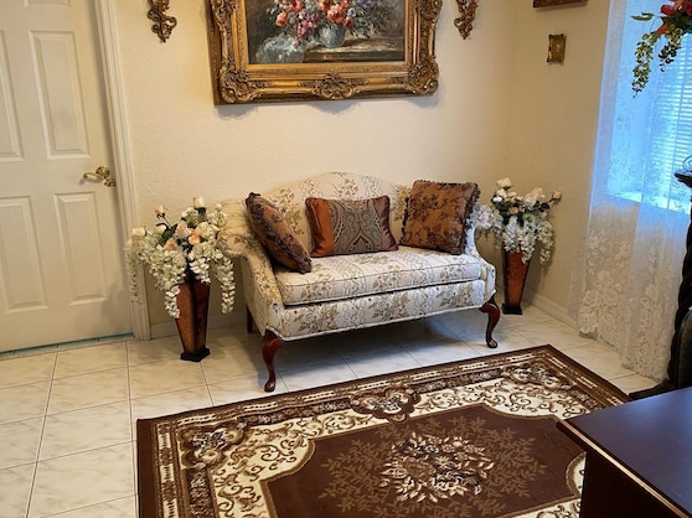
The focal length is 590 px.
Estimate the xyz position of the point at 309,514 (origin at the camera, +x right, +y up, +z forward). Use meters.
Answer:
(-0.13, -0.88, 2.03)

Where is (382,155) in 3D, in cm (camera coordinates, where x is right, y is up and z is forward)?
(23, 66, 372)

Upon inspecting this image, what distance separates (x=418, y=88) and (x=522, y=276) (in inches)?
52.9

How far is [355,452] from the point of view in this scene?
235 centimetres

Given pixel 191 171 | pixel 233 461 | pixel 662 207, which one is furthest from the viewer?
pixel 191 171

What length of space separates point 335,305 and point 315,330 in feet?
0.51

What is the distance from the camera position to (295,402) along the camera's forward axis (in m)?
2.74

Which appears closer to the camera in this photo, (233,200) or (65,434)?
(65,434)

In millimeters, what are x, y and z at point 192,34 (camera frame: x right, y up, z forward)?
(-822, 1208, 3150)

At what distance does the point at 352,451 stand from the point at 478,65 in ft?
8.62

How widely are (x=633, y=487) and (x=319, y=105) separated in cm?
282

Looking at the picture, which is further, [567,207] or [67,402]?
[567,207]

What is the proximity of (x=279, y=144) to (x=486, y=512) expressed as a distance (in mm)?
2281

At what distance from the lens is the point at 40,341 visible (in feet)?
11.1

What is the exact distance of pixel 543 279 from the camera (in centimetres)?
379

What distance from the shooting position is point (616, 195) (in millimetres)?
3085

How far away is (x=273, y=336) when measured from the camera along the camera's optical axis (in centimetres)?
283

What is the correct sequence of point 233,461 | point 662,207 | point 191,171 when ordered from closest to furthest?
1. point 233,461
2. point 662,207
3. point 191,171

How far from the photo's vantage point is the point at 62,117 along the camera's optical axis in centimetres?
310

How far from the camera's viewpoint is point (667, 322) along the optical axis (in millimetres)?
2803

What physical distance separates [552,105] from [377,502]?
2.57 m

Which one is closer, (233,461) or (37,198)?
(233,461)

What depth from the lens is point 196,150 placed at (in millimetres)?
3312
